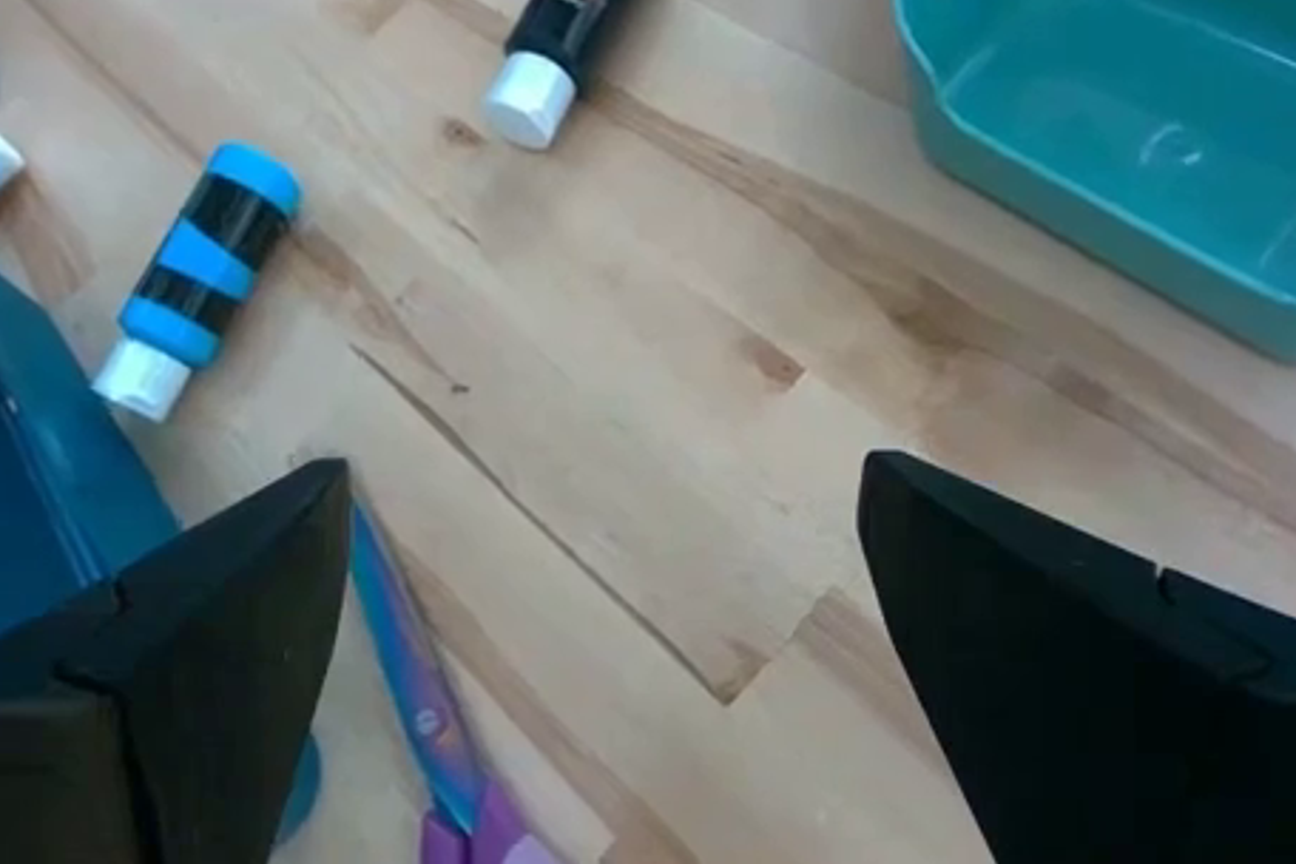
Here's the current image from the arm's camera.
A lid slides in horizontally and hides the blue paint bottle located at [237, 214] only after hiding the purple scissors. From which side of the image does it enter: left or right?
Answer: right
Turned a quarter turn counterclockwise, would the blue paint bottle located at [237, 214] sit above the purple scissors in the picture?
Answer: no
Compared with the purple scissors, does the blue paint bottle located at [237, 214] have more room between it and the photo's bottom edge?
Answer: yes
